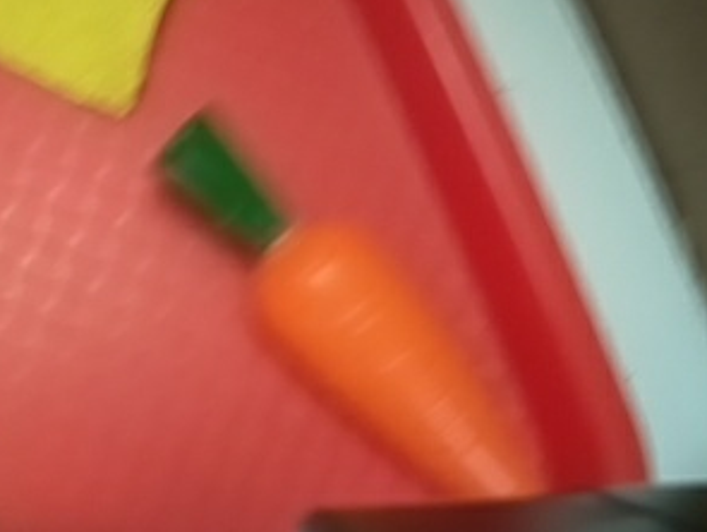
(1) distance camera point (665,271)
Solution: Its depth is about 9.0 in.
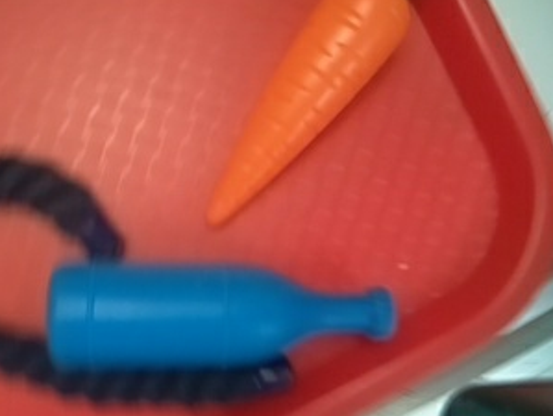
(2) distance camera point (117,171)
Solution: Its depth is about 8.5 in.
